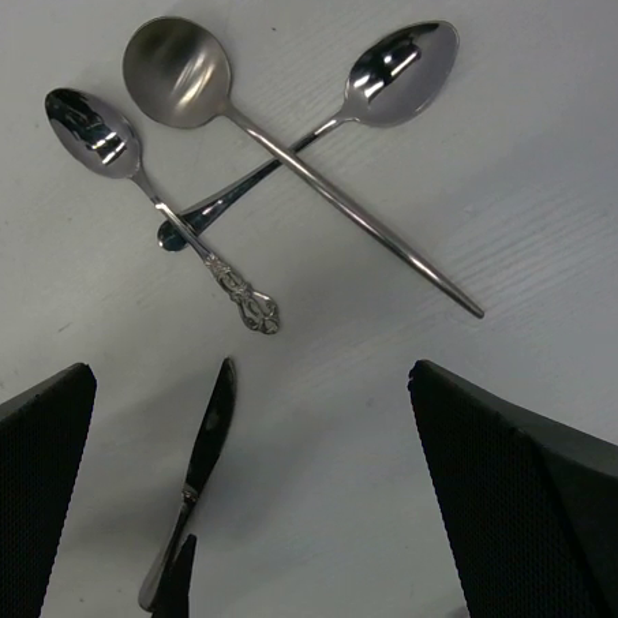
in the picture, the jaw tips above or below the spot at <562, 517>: above
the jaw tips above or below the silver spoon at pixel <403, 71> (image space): below
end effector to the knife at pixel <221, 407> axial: 6.5 cm
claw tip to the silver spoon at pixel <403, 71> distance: 15.2 cm
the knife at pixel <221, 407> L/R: left
